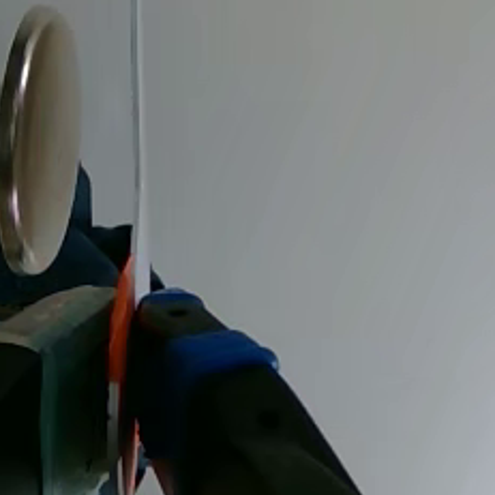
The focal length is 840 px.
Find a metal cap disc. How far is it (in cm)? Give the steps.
Pixel: (39, 136)
Edge pixels: (38, 7), (38, 273)
Span in the image = 273 − 7 = 266 px
Actual span ≈ 4.7 cm
Depth = focal length × actual span / span in the image = 840 × 4.7 / 266 = 14.8 cm
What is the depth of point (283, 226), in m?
1.055
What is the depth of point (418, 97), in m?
0.968
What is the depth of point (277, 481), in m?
0.080
